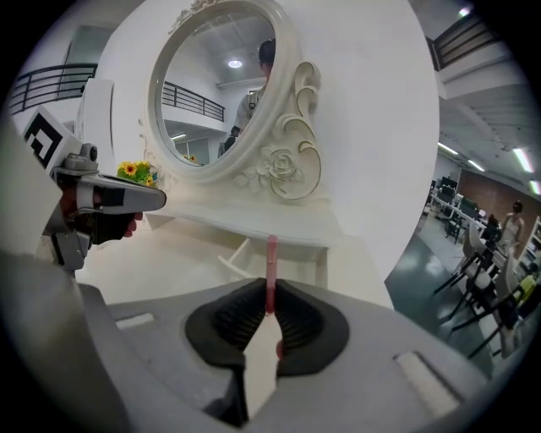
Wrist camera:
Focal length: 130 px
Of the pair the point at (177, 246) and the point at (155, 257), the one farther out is the point at (177, 246).
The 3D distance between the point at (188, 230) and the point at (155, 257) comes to 13 cm.
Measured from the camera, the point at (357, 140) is 22 cm away.
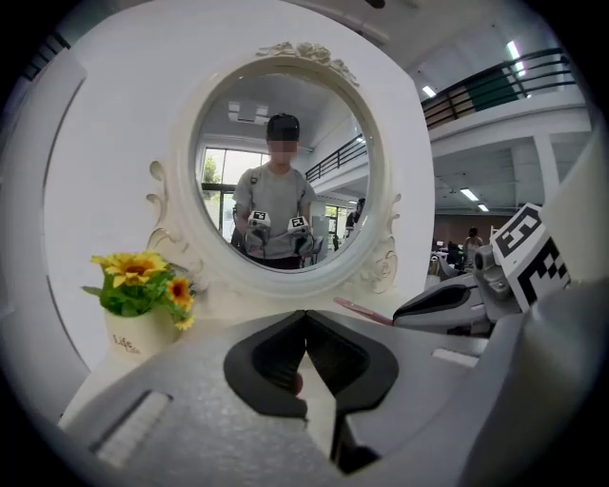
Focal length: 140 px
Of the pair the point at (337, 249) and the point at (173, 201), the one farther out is the point at (337, 249).
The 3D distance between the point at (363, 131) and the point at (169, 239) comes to 55 cm.
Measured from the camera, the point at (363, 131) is 34 cm away.
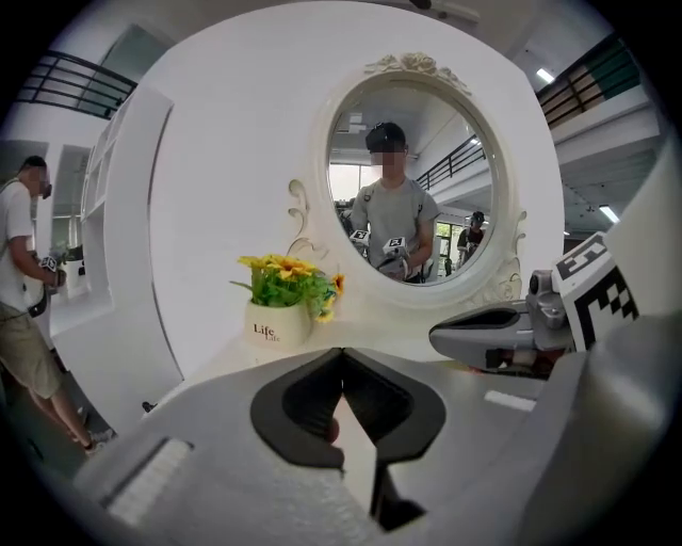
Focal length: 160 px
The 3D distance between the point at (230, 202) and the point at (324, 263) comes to 34 cm.
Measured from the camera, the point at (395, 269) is 37 cm away.
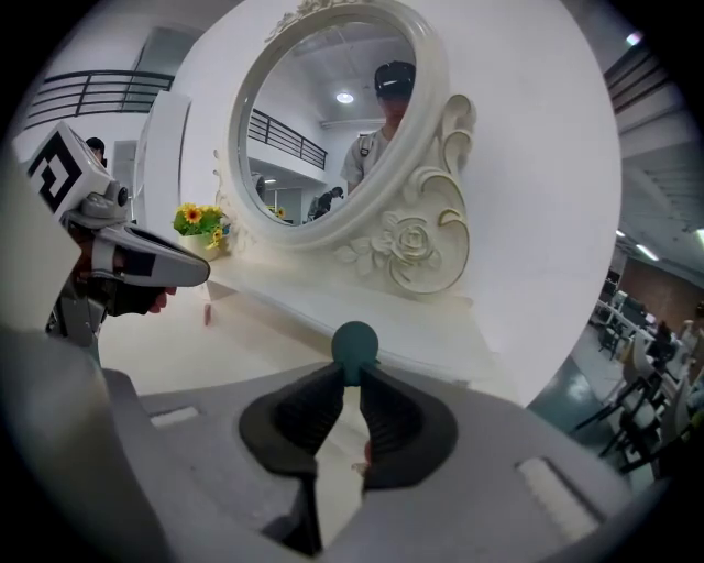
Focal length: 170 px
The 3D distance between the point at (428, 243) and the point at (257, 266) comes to 37 cm.
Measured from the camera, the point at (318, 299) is 25 cm away.
